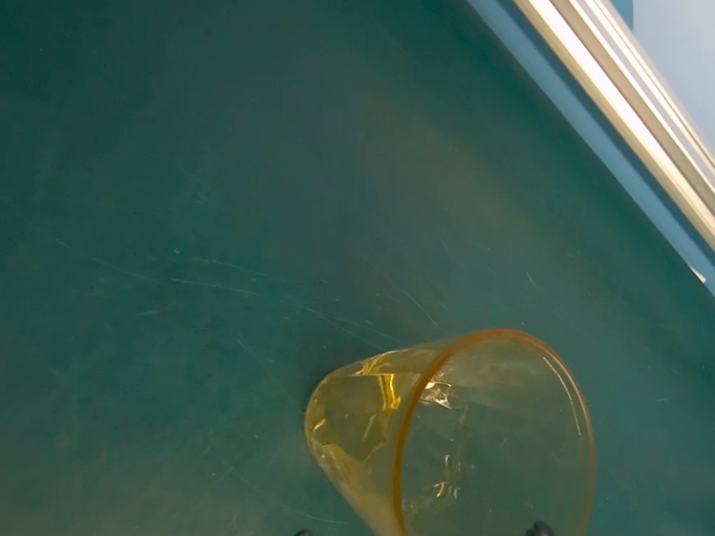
Depth check: which is nearer the camera, point 60,502 or point 337,156? Weighing point 60,502 against point 337,156 for camera distance, the nearer is point 60,502.
Say the depth of point 184,533. Measure in inches. No need to be exact. The z-distance from the camera to point 184,533 is 9 inches.
What is the Euclidean distance between point 468,320 and point 308,528 in inches? No need to be exact. Going straight from point 468,320 to point 308,528 covers 6 inches.
